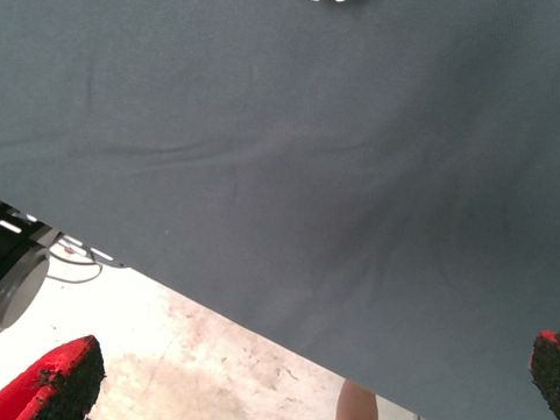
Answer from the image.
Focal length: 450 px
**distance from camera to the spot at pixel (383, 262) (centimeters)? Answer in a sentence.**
Measured from the camera, the spot at pixel (383, 262) is 23.1 centimetres away.

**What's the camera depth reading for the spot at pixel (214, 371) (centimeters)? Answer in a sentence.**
From the viewpoint of this photo, the spot at pixel (214, 371) is 184.8 centimetres away.

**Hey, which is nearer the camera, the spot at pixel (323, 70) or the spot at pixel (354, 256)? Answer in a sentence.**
Between the spot at pixel (323, 70) and the spot at pixel (354, 256), the one that comes first in depth is the spot at pixel (323, 70).

